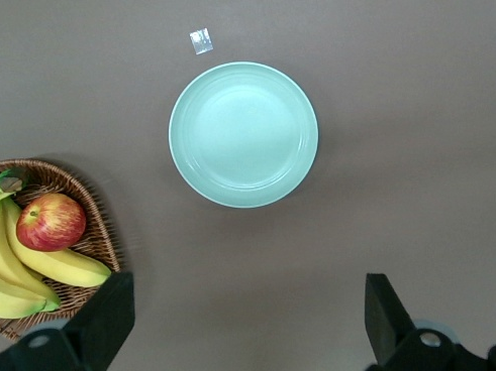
Question: Find the true width of the pale mint-green round plate near (242,123).
Answer: 7.8in.

Question: Between the pale mint-green round plate near (242,123) and the apple near (52,224), how far is it?
Answer: 10.7in.

